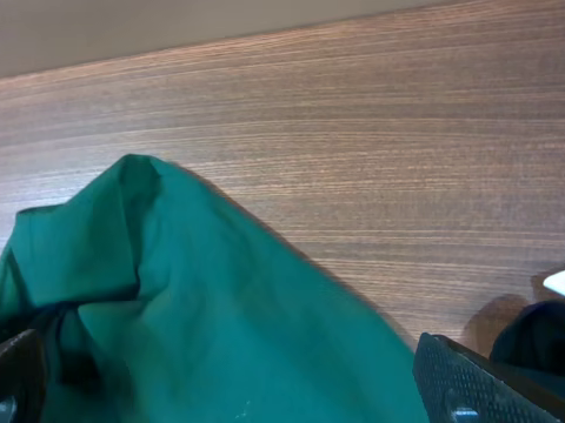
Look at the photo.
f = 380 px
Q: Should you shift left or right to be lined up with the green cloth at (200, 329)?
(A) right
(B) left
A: (B)
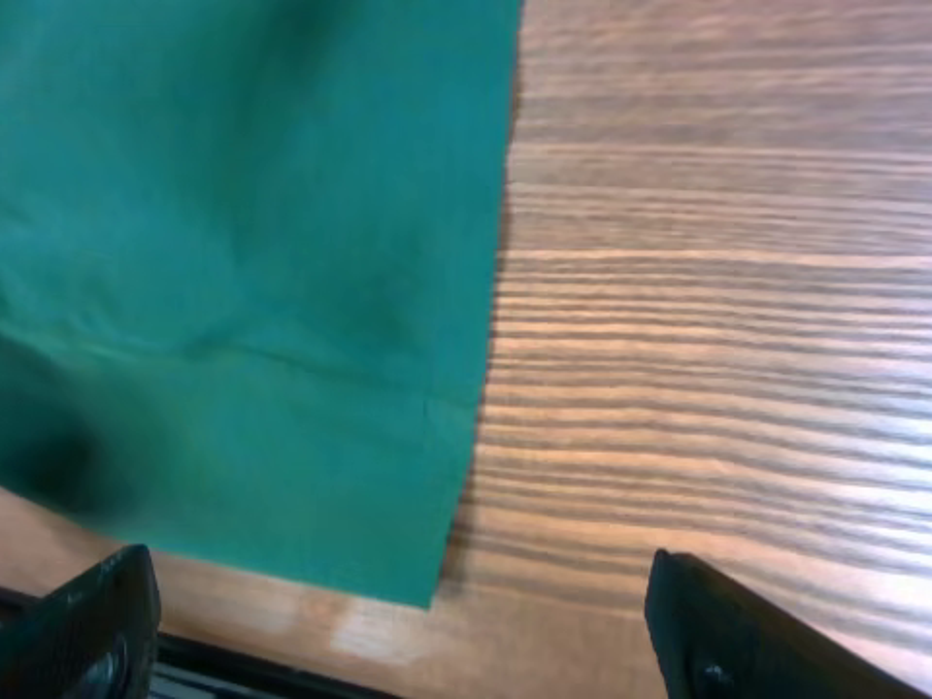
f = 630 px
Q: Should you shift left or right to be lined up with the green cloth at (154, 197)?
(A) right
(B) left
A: (B)
